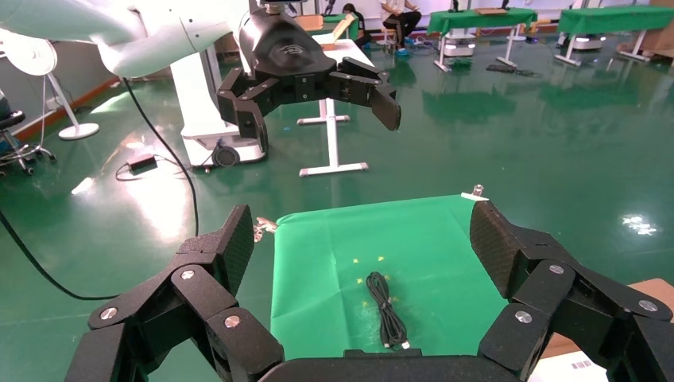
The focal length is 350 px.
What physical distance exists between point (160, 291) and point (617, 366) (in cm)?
12.4

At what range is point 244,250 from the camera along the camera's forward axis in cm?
13.6

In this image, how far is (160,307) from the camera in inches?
3.73

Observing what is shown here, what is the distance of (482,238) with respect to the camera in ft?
0.459

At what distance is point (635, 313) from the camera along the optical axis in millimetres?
85

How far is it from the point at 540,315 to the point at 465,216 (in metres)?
0.860

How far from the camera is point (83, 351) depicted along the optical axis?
7.5 cm

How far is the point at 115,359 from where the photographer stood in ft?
0.241

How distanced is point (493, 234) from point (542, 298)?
0.138 ft

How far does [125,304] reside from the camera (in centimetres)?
9.0

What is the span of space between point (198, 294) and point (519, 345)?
7.9cm

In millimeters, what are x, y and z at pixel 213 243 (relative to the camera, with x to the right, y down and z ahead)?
(-43, 16, 118)

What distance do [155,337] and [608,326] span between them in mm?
122

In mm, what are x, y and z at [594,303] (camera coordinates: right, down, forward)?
(70, 30, 95)

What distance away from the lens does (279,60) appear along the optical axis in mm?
317

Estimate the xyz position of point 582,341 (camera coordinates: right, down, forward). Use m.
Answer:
(0.069, 0.041, 0.097)

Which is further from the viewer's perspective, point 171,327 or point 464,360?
point 171,327

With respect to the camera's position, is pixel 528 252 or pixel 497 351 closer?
pixel 497 351

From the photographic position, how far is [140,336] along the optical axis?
0.089 meters

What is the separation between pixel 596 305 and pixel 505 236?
0.110 feet
